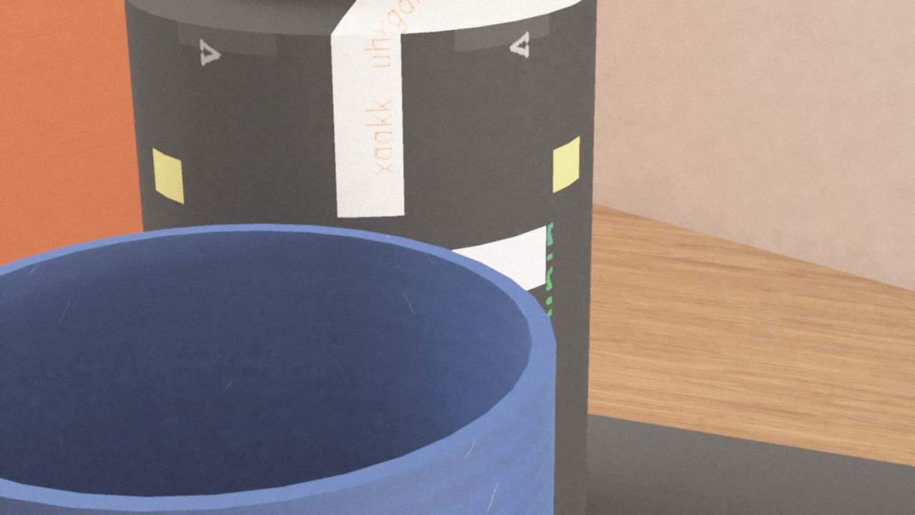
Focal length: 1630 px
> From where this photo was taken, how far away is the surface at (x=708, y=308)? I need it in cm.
approx. 394.5 cm
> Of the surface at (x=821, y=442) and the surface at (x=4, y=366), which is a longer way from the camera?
the surface at (x=821, y=442)
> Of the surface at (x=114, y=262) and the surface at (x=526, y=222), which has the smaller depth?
the surface at (x=114, y=262)
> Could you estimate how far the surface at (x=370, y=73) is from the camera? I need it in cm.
approx. 27.1 cm
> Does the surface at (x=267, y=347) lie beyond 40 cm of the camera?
no
